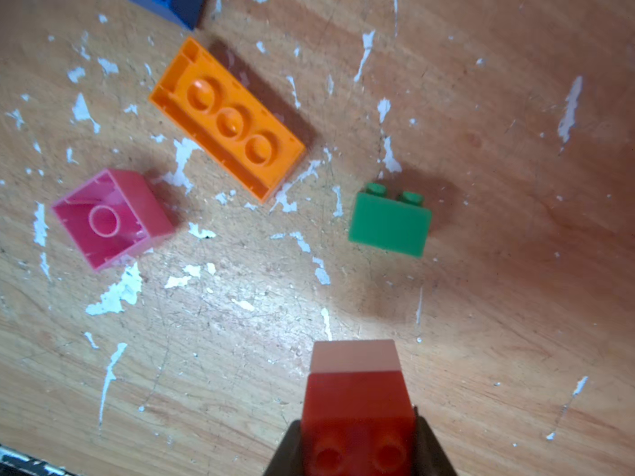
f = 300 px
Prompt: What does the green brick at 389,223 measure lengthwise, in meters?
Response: 0.032

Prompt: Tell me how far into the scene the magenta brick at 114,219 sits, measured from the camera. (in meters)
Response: 0.139

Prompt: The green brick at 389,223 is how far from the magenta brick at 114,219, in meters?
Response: 0.127

